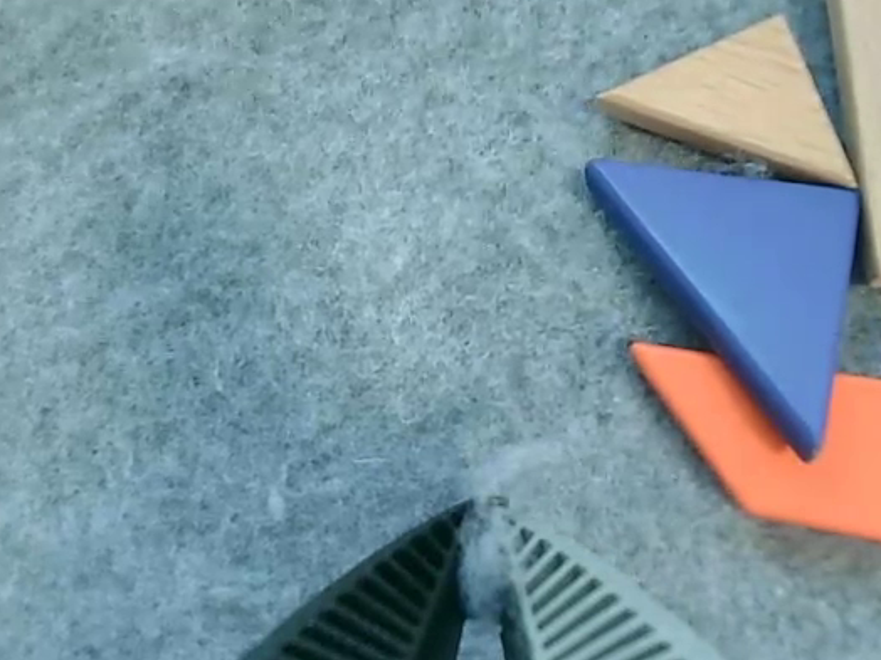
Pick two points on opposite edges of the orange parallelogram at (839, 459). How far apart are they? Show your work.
Actual size: about 2.5 cm
Edge pixels: (826, 529), (856, 376)
Size in the image = sqrt((856 - 826)^2 + (529 - 376)^2) = 156 px
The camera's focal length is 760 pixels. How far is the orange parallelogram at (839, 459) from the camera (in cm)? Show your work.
Depth = focal length * actual size / size in the image = 760 * 2.5 / 156 = 12.2 cm
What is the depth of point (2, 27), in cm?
18.6
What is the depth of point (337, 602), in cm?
10.2
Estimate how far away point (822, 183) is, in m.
0.129
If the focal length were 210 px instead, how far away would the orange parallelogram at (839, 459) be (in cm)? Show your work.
Depth = focal length * actual size / size in the image = 210 * 2.5 / 156 = 3.4 cm
